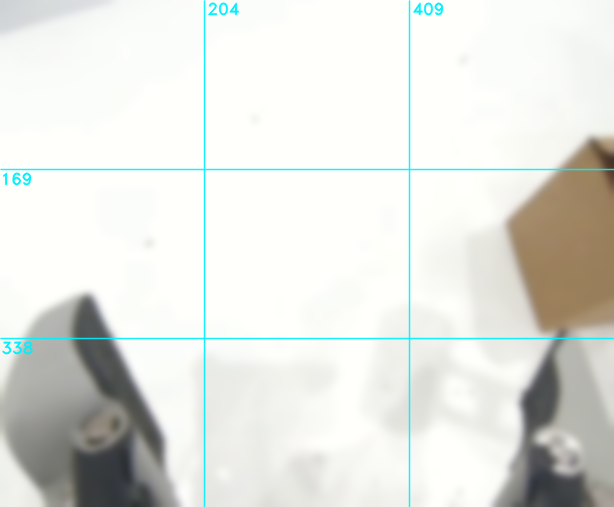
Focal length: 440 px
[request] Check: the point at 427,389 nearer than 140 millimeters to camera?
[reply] nope
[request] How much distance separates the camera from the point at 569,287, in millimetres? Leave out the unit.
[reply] 230
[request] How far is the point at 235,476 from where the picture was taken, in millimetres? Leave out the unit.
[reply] 197
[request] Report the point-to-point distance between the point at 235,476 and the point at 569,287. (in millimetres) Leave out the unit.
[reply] 203
